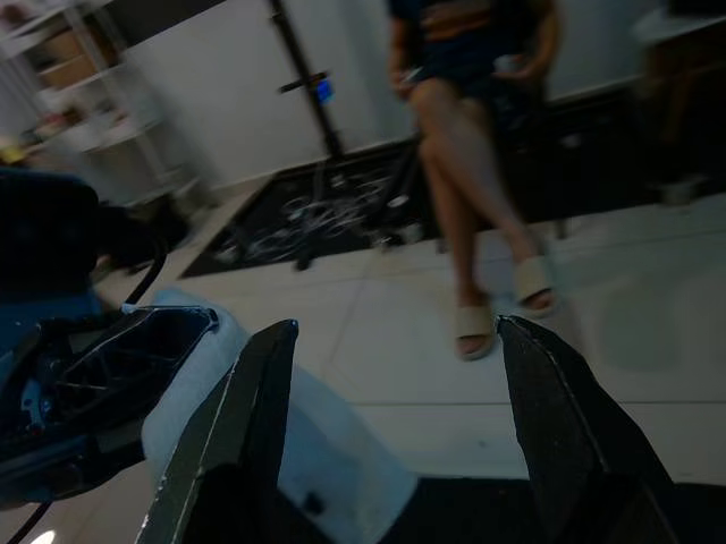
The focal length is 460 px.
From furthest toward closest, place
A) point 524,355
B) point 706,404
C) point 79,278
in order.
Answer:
1. point 706,404
2. point 79,278
3. point 524,355

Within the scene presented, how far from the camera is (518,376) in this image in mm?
101

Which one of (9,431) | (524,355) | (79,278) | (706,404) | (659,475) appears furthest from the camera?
(706,404)

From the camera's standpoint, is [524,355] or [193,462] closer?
[193,462]

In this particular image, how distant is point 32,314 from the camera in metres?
0.174

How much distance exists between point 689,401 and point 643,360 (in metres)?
0.108

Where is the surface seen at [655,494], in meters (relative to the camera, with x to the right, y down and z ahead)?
(0.039, 0.031, 0.061)

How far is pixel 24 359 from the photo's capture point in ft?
0.473

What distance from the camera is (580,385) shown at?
0.256ft

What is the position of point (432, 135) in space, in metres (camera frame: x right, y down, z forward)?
(0.157, -0.293, 1.037)

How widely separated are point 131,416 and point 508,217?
0.942 meters

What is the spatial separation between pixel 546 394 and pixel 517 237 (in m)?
0.945

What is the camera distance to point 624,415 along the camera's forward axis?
0.248 ft

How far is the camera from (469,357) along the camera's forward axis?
1.080 metres

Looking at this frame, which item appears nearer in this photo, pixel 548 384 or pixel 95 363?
pixel 548 384

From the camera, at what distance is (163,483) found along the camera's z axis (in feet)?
0.225

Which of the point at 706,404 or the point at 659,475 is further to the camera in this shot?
the point at 706,404

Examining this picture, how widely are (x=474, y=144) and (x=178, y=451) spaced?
99.8 cm

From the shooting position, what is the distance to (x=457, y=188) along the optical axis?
3.486ft

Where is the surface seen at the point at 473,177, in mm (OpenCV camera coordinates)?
(240, -191, 998)

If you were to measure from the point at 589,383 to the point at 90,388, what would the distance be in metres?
0.136

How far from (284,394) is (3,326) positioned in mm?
134

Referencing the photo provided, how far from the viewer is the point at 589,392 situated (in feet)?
0.253
